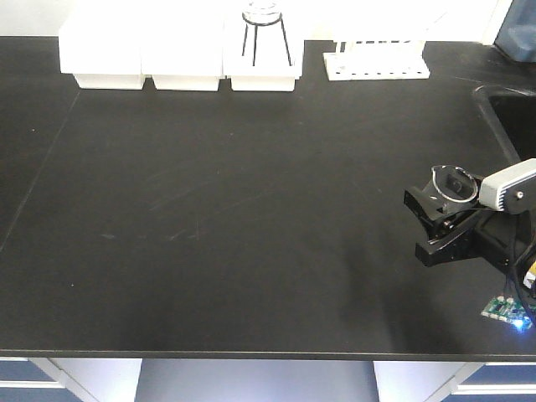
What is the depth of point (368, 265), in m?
0.592
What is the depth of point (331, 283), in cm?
57.8
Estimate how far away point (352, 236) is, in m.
0.624
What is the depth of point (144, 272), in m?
0.589
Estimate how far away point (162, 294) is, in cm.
56.5
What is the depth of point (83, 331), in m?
0.532
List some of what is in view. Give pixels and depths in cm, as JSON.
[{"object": "small clear glass beaker", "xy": [455, 187], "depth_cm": 48.0}, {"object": "blue bin", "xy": [517, 36], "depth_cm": 92.7}, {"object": "black wire tripod stand", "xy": [283, 28], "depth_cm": 96.9}, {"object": "green circuit board", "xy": [501, 307], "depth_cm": 38.0}, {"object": "white test tube rack", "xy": [352, 59], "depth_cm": 89.2}]
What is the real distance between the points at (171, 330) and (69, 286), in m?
0.163
